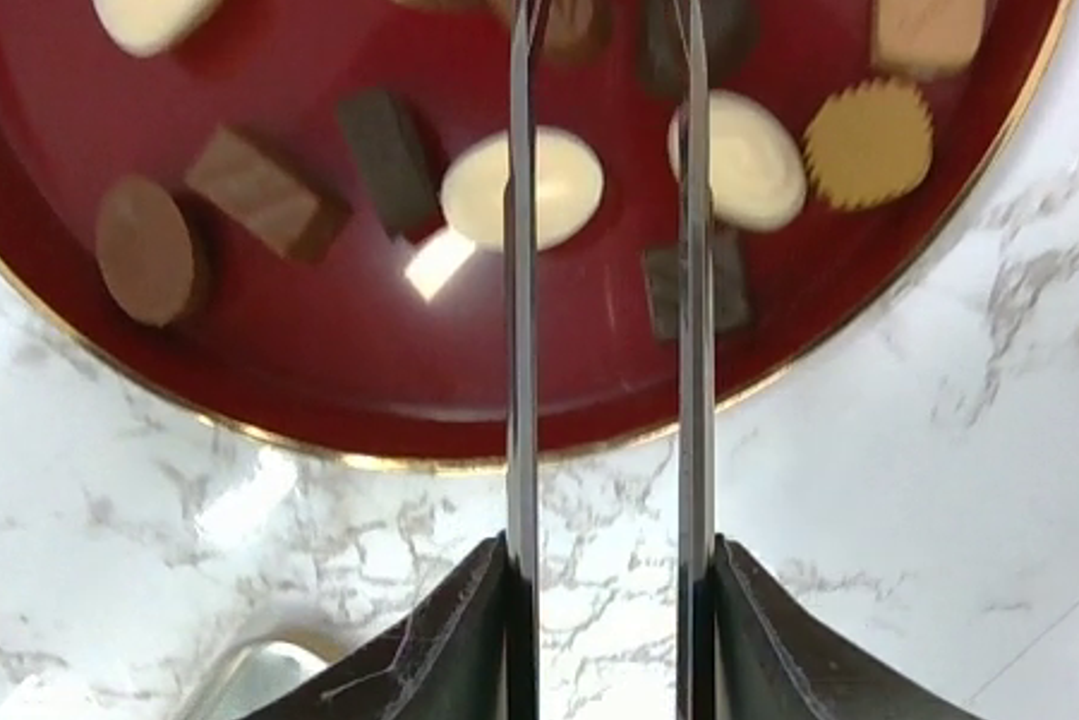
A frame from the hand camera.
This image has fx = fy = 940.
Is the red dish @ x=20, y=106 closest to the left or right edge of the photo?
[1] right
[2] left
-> [2]
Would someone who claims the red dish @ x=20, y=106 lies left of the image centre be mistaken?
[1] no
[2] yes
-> [1]
